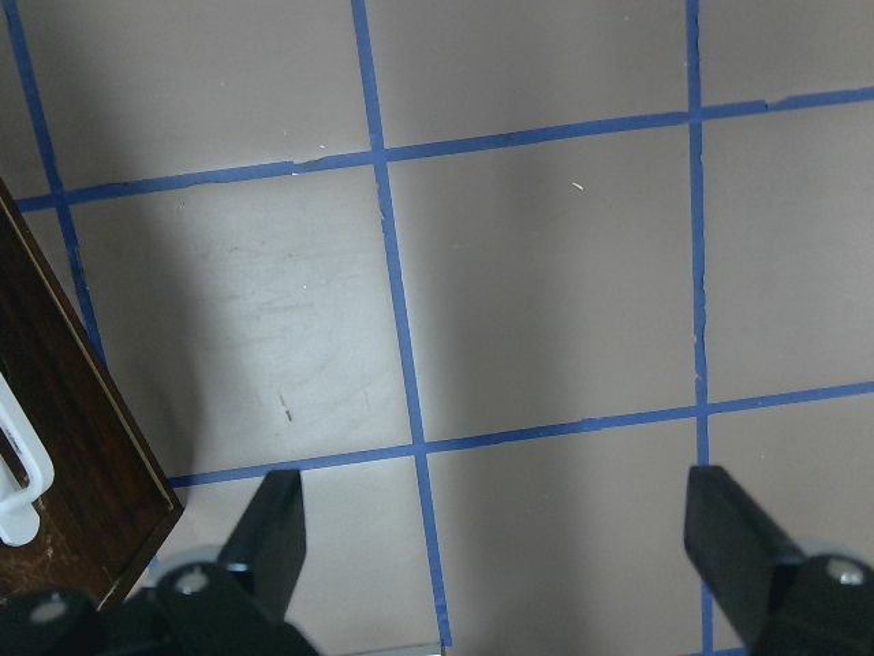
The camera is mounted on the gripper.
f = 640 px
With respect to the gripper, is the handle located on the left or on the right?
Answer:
Left.
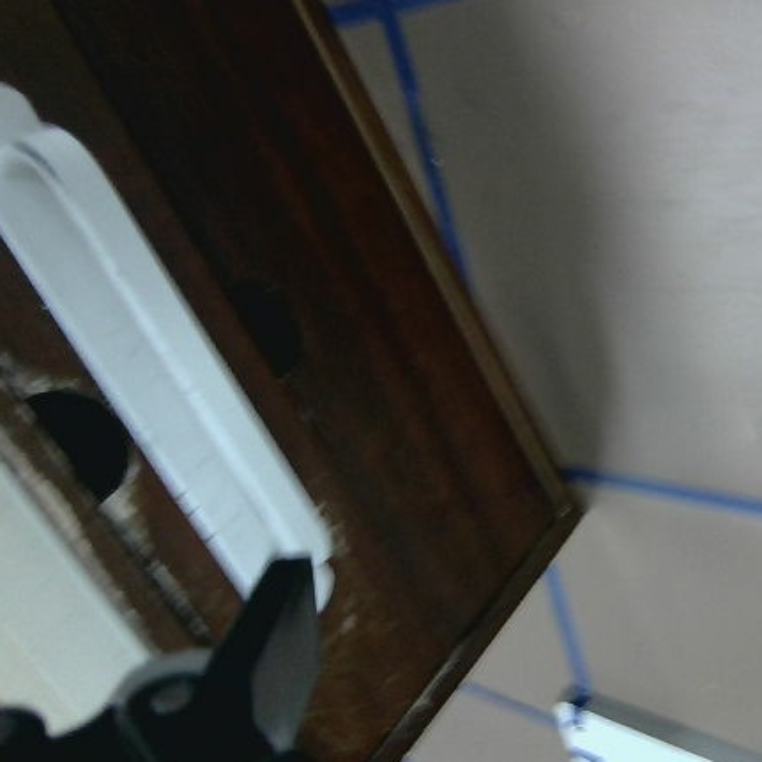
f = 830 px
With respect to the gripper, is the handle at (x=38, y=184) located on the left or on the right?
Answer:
Left.
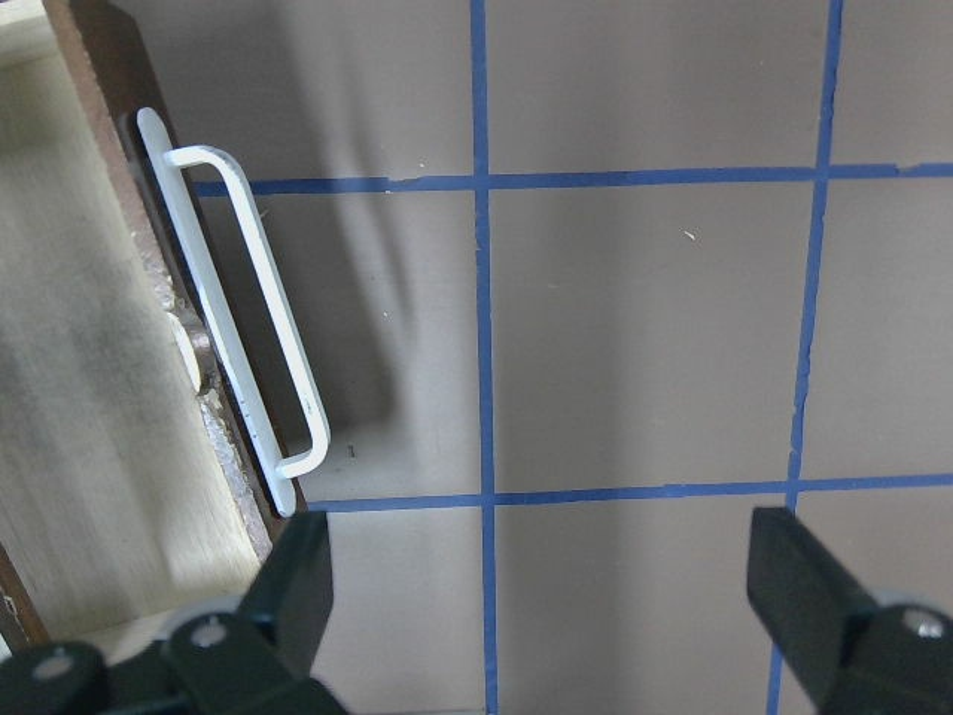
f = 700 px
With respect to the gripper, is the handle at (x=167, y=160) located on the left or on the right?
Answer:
Left.
